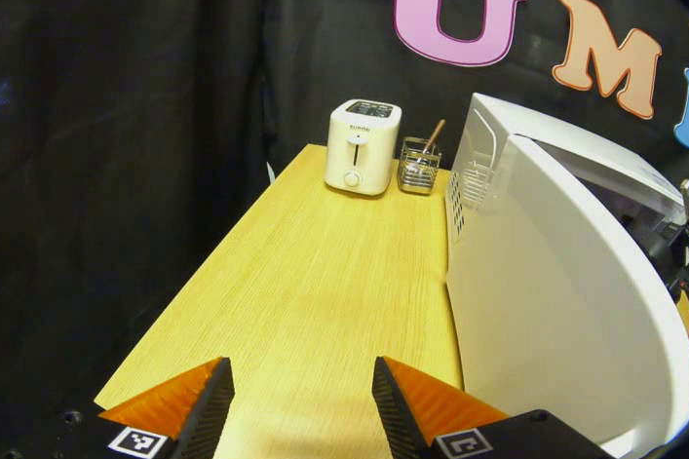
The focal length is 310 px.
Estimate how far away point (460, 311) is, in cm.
32.4
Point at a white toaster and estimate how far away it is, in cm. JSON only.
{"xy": [364, 123], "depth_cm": 48.3}
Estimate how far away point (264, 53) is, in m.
0.624
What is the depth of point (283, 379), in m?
0.275
